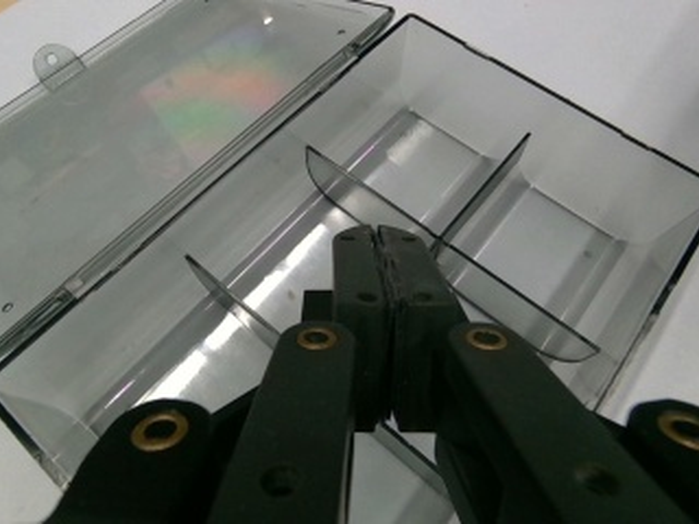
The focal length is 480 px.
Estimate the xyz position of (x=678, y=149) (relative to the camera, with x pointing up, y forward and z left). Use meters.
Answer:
(0.050, 0.212, -0.146)

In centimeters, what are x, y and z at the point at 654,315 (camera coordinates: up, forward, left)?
(-1.5, 12.9, -8.2)

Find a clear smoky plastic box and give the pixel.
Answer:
[577, 164]

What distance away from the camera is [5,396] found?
4.70 inches

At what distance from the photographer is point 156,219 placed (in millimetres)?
137

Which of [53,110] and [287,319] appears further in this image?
[53,110]

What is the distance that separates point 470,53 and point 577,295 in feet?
0.32

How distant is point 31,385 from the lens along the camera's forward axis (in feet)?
0.43

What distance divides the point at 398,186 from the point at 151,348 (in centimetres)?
11.3

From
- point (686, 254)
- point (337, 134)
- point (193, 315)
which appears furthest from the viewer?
point (337, 134)

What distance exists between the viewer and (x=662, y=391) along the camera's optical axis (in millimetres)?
165

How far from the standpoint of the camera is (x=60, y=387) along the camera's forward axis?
14.3cm

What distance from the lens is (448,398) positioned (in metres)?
0.08

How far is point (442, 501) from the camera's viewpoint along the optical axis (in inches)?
5.79

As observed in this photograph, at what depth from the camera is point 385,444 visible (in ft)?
0.50

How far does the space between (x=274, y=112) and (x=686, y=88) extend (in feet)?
0.67

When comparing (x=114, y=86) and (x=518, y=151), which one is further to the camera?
(x=114, y=86)

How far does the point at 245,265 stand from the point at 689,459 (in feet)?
0.49
